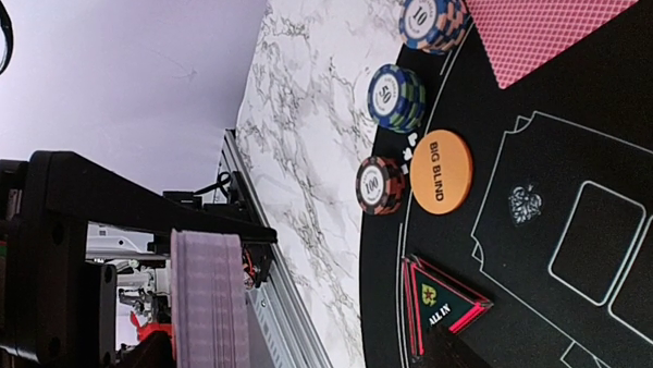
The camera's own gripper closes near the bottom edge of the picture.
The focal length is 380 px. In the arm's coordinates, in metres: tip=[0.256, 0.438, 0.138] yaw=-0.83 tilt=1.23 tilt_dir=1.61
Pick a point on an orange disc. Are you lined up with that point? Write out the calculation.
Orange disc: pixel (441, 171)
Where the gripper would land if lowered vertically: (536, 290)
Offset right in the picture ≈ -0.056 m
Offset up in the picture ≈ 0.066 m
Picture right, in the arm's axes = (cos(yaw), sin(yaw)) = (cos(-0.83), sin(-0.83)) = (0.675, -0.738)
Picture up, in the arm's axes = (-sin(yaw), cos(yaw)) = (0.738, 0.675)
Move = offset right × picture right + offset up × picture up = -0.056 × (0.675, -0.738) + 0.066 × (0.738, 0.675) = (0.011, 0.086) m
Goal = tip + move = (0.256, 0.438) + (0.011, 0.086) = (0.267, 0.524) m
Length of the move = √(0.011² + 0.086²) = 0.087 m
Lined up (within 0.02 m)? 0.087 ≥ 0.02, so no
